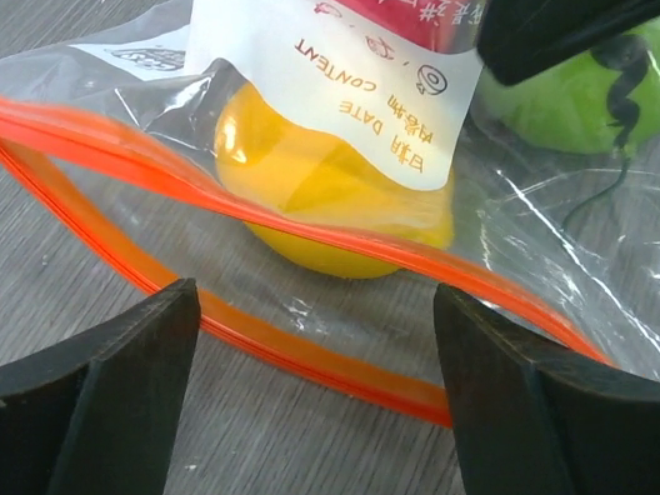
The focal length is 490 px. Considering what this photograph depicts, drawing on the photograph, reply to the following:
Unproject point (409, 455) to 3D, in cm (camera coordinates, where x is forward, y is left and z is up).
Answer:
(15.5, -2.5, -6.5)

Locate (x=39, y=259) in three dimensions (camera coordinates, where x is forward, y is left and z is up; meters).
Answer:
(0.196, 0.118, -0.005)

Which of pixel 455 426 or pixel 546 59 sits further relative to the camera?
pixel 455 426

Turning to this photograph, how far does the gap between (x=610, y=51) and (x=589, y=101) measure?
0.018 metres

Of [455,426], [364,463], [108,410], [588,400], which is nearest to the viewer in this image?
[588,400]

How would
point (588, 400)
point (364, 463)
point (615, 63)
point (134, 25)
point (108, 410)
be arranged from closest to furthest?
1. point (588, 400)
2. point (108, 410)
3. point (364, 463)
4. point (615, 63)
5. point (134, 25)

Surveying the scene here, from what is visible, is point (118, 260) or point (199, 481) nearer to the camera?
point (199, 481)

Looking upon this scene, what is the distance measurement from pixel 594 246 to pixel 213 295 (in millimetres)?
141

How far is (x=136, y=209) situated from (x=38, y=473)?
0.488 ft

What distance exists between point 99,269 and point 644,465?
7.31 inches

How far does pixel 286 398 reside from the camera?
0.544ft

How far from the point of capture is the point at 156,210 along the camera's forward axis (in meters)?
0.201

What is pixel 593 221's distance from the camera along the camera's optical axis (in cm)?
18.1

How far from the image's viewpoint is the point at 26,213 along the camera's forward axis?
20.5 cm

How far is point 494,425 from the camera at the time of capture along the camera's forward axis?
100 mm

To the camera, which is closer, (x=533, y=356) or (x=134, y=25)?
(x=533, y=356)

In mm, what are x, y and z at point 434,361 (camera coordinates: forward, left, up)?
(167, -35, -39)

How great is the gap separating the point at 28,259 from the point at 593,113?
229 millimetres

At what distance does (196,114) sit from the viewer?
0.132 m

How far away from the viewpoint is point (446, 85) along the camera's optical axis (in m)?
0.139

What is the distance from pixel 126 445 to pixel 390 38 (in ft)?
0.403

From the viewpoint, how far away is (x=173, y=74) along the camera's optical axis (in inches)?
5.23

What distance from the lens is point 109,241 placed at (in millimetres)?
193
